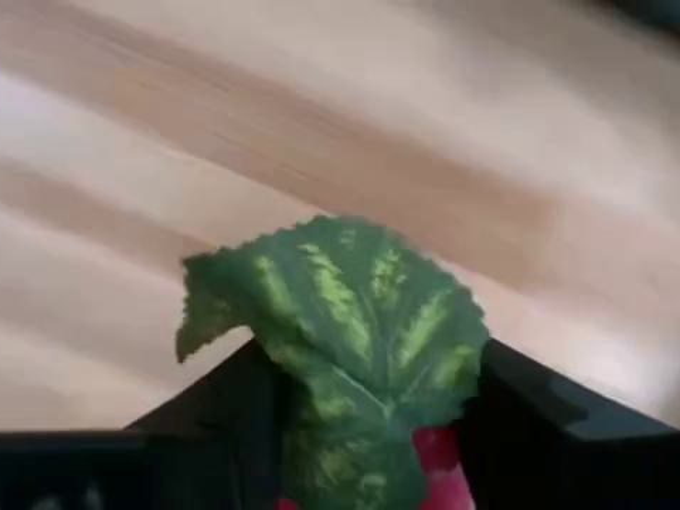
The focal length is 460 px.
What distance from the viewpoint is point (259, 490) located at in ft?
0.23

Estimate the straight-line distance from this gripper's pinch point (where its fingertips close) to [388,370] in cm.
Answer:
3.3

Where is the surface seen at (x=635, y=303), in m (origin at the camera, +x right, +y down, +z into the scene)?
(0.115, 0.019, 0.180)

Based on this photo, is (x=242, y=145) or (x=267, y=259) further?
(x=242, y=145)

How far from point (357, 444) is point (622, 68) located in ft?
0.52

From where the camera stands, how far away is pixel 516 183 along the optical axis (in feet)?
0.54

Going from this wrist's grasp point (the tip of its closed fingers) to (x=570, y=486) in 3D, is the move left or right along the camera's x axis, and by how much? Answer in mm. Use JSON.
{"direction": "right", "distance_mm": 21}

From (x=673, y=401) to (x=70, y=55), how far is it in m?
0.26

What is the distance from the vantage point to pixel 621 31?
0.16 m

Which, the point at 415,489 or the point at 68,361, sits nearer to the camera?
the point at 415,489

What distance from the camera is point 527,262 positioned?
0.566ft

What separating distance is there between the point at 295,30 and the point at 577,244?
0.13 m

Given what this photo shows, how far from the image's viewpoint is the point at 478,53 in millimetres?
153

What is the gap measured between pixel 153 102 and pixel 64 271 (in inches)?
2.64

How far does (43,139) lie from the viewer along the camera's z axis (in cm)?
14.7

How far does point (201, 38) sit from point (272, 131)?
0.04 m

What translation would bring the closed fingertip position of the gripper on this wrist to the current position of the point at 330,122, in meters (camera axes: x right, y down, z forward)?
(-0.011, -0.063, 0.045)

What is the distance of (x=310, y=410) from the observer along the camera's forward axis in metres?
0.08

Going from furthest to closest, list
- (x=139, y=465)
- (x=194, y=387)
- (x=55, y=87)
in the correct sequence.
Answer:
1. (x=55, y=87)
2. (x=194, y=387)
3. (x=139, y=465)

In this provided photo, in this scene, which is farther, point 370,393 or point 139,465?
point 370,393

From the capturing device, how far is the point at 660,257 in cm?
17.7

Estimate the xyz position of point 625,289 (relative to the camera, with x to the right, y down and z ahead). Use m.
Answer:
(0.110, 0.013, 0.179)

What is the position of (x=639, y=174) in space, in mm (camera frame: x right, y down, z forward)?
(109, -29, 169)

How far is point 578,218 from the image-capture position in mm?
170

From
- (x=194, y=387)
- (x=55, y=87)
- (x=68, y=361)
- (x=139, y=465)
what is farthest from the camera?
(x=68, y=361)

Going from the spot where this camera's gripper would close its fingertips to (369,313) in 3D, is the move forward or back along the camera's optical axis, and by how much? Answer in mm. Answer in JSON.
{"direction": "back", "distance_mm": 30}
